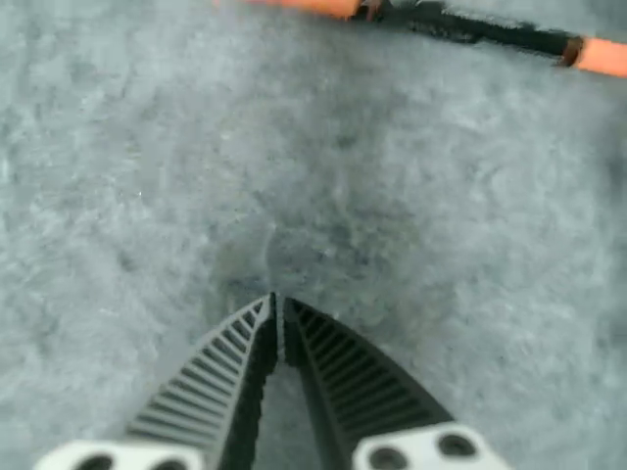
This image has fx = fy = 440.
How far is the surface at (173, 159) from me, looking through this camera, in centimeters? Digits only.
13.5
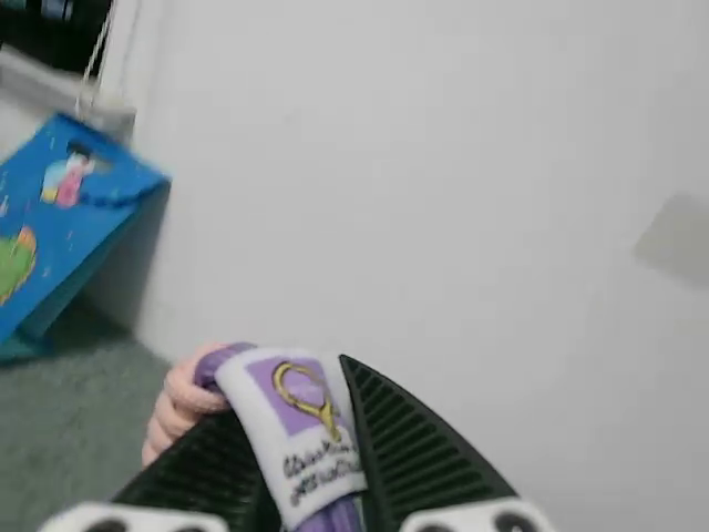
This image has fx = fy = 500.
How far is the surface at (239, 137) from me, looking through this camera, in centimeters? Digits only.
52.2
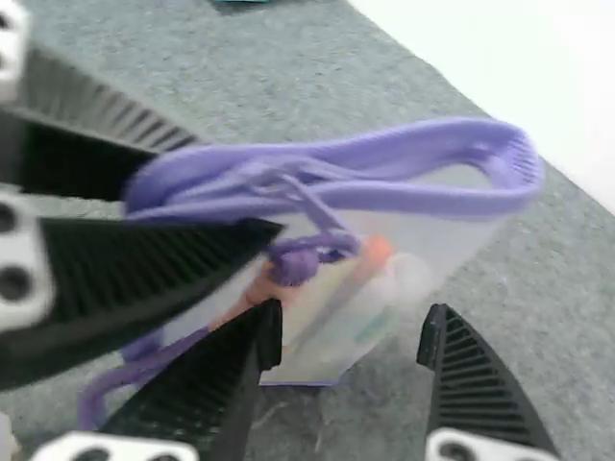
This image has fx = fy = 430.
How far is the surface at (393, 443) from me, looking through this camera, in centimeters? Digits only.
28.3
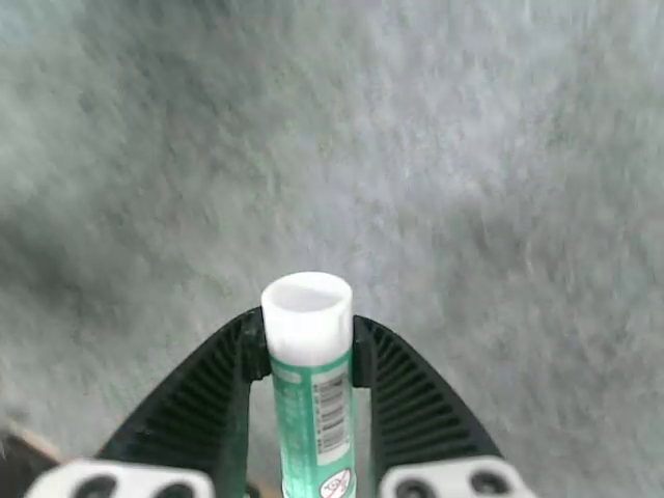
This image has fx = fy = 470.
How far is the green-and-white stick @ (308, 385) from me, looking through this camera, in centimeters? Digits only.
11.8
